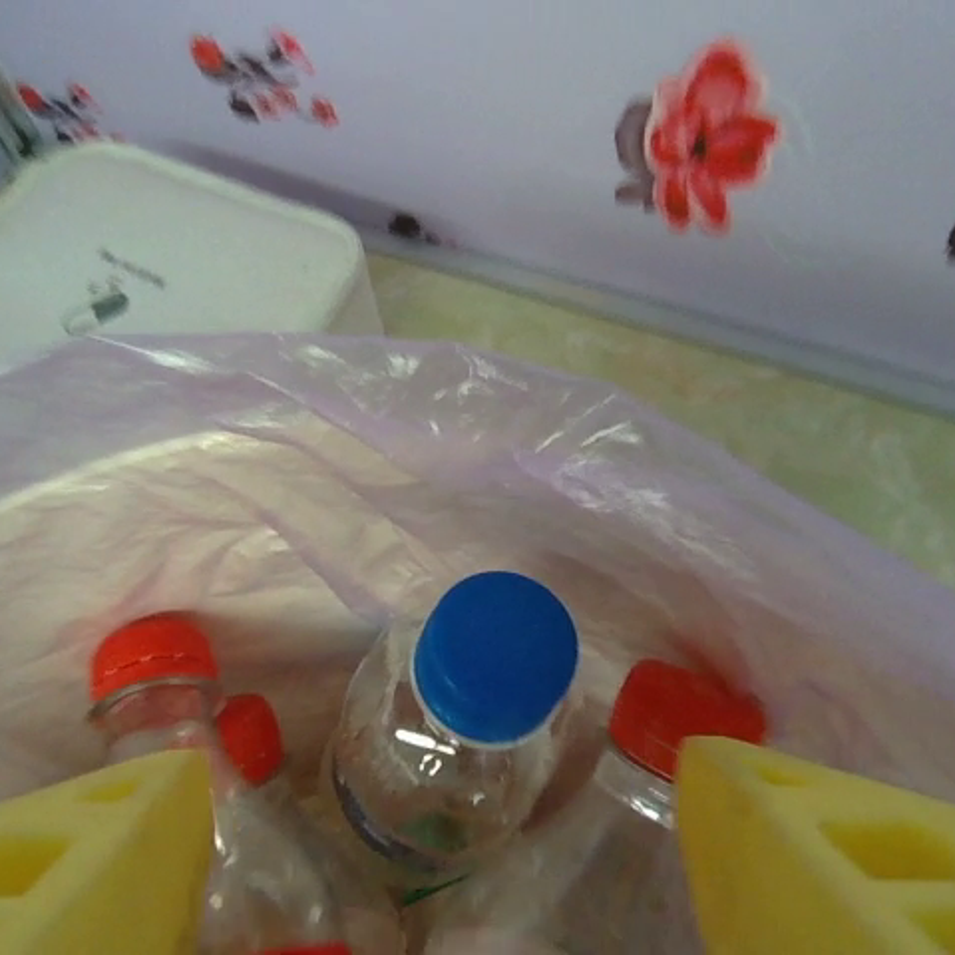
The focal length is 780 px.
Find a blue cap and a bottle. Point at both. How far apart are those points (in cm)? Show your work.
Blue cap: at (496, 651), depth: about 14.6 cm
Bottle: at (438, 761), depth: about 16.9 cm
Offset across the image: about 3.1 cm
Depth offset = 16.9 - 14.6 = 2.3 cm
Distance = sqrt(offset across the image^2 + depth offset^2) = sqrt(3.1^2 + 2.3^2) = 3.9 cm
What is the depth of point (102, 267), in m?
0.47
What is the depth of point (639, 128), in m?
0.44
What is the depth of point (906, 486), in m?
0.44
